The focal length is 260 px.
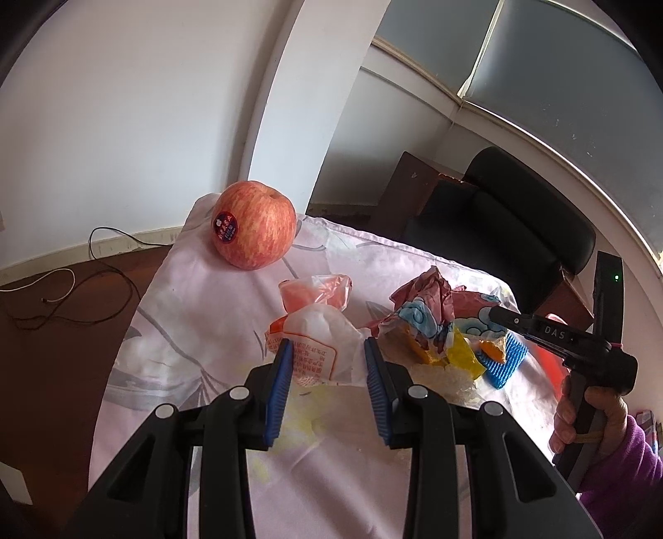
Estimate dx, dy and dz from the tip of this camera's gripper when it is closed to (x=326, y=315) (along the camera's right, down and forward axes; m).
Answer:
(-0.001, -0.017, 0.002)

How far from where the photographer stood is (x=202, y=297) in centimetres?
19.5

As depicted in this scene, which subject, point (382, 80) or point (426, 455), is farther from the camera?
point (382, 80)

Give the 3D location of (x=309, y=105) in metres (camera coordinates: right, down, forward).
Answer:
(-0.063, -0.559, 0.672)

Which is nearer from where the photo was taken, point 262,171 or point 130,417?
point 130,417

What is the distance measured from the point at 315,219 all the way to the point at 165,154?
69.7 centimetres

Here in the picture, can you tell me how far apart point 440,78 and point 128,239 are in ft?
5.738

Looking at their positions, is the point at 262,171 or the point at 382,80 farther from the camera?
the point at 382,80

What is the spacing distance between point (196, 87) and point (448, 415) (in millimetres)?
897

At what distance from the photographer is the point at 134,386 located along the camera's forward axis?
0.117 meters

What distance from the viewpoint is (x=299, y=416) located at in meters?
0.155

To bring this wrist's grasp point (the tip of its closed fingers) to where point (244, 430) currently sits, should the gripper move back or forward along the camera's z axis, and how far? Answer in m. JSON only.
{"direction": "back", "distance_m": 0.066}

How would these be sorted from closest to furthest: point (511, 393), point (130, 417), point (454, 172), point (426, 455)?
1. point (426, 455)
2. point (130, 417)
3. point (511, 393)
4. point (454, 172)

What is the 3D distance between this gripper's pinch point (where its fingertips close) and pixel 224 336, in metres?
0.093

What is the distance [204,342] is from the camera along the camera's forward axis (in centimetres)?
16.9

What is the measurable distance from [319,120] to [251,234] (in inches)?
28.68

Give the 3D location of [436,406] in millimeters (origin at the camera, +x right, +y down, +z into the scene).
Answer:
(34, 39, 68)

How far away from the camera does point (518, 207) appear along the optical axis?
38.47 inches

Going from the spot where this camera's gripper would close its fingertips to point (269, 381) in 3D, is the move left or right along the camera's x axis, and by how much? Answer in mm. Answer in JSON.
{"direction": "left", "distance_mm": 21}

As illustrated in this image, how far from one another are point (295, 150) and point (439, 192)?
1.815 ft

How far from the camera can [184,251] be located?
211mm

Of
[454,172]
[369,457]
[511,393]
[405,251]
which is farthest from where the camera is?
[454,172]

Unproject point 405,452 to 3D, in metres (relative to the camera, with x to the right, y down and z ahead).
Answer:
(0.057, 0.129, 0.155)

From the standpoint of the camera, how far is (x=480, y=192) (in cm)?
108.7

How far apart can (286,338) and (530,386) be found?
1.138ft

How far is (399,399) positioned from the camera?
77mm

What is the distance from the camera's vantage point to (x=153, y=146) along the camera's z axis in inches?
23.10
